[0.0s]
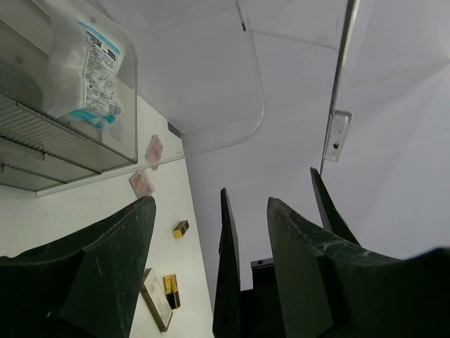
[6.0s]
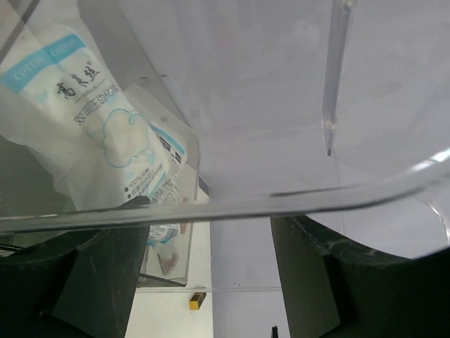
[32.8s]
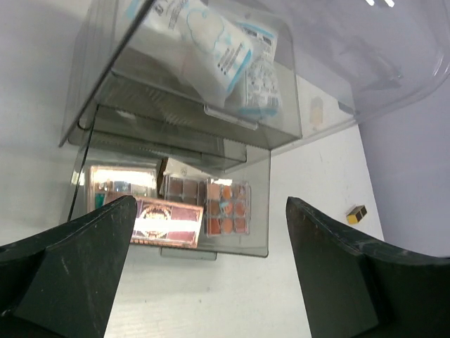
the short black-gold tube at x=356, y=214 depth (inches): 27.2
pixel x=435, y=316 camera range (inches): 2.0
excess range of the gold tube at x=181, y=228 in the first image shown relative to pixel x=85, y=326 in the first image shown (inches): 26.7
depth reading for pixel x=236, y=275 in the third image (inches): 16.8
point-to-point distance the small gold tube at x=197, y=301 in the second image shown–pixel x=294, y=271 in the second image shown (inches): 26.2
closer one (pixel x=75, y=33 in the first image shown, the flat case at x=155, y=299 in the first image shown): pixel x=75, y=33 in the first image shown
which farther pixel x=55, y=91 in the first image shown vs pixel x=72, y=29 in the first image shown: pixel x=72, y=29 in the first image shown
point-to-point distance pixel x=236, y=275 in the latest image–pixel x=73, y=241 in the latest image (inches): 14.7
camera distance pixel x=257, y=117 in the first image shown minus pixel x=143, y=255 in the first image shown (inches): 35.9
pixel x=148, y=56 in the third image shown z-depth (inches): 10.7
